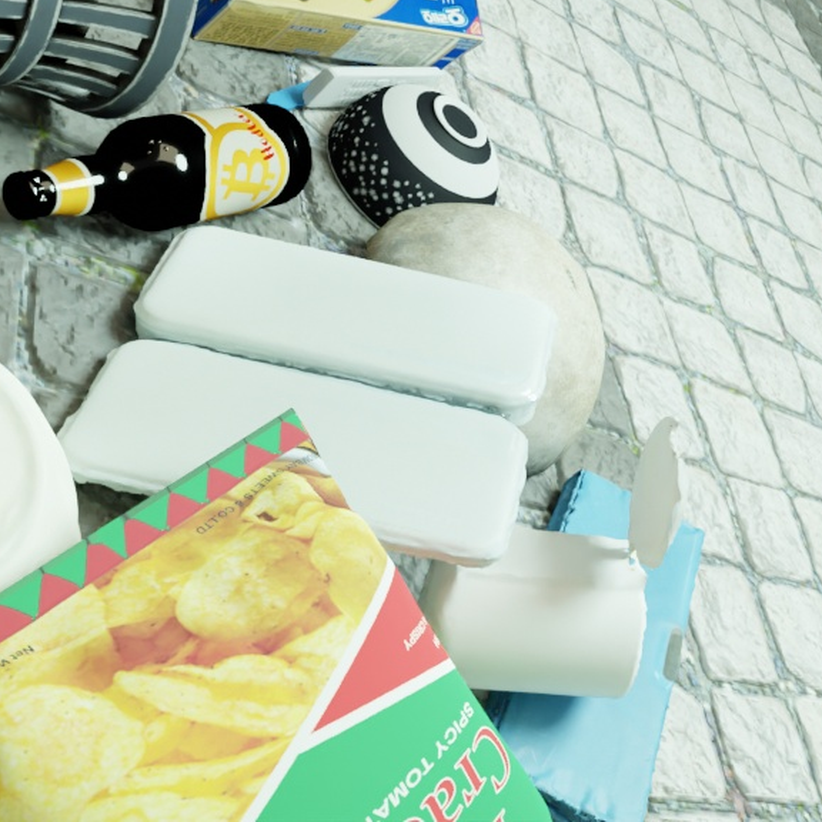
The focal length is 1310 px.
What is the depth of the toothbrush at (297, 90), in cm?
89.6
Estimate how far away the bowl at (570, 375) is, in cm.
77.2
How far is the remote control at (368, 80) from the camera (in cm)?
89.2
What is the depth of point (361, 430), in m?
0.611
